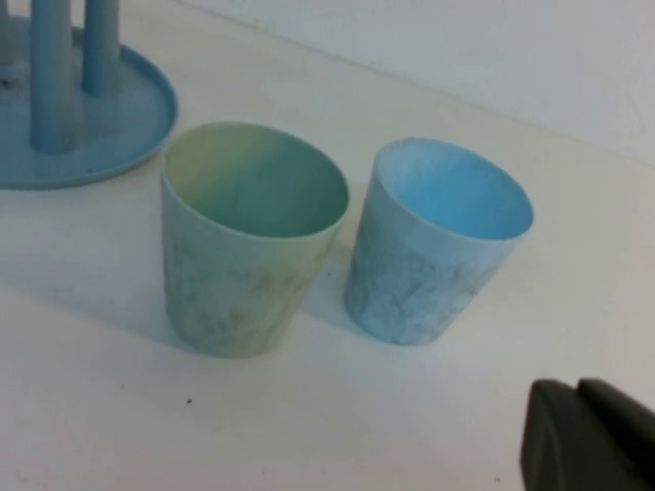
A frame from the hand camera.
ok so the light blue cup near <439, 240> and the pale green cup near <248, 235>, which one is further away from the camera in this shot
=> The light blue cup.
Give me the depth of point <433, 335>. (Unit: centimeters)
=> 32.6 cm.
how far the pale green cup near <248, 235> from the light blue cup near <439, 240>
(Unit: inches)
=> 3.3 in.
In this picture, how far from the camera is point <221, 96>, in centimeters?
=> 45.9 cm.
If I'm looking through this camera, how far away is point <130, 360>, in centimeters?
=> 27.6 cm.
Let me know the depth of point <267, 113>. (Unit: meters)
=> 0.460 m.
